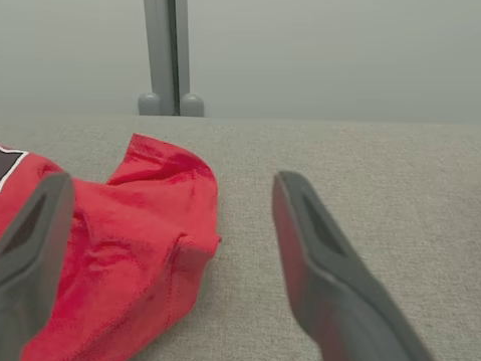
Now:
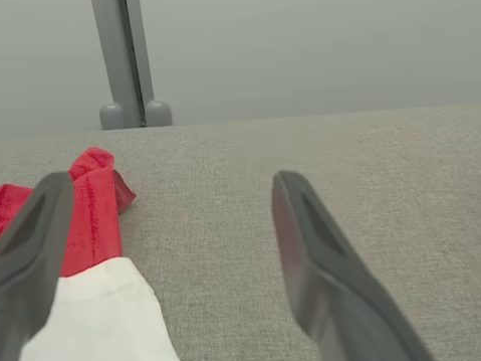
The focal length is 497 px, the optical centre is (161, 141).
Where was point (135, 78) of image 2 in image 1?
[174, 73]
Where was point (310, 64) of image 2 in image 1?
[339, 75]
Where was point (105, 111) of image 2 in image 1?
[144, 99]
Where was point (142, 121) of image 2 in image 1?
[176, 111]
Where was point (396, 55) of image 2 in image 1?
[420, 75]
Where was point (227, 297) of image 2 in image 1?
[249, 256]
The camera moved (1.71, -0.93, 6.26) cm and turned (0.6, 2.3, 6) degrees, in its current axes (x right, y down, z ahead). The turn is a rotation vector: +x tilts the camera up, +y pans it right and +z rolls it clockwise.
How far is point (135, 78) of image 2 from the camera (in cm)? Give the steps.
Same point in image 1: (174, 73)
Lens distortion: small
Without the rotation = (174, 73) rotated by (-0.6, -2.3, -6) degrees = (147, 78)
Parallax in x = 147 − 135 = 12 px
Pixels from centre = 147 − 161 = -14 px
Depth = (focal length × move right − pixels from centre × move ahead) ÷ parallax = (497 × 1.71 − (-14) × 6.26) ÷ 12 = (849.87 − (-87.64)) ÷ 12 = 937.51 ÷ 12 = 78.1 cm
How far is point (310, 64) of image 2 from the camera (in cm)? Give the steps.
Same point in image 1: (339, 75)
Lens distortion: small
Without the rotation = (339, 75) rotated by (-0.6, -2.3, -6) degrees = (309, 64)
Parallax in x = 309 − 310 = -1 px, too small to triangulate
Estimated depth ≈ 72.0 cm
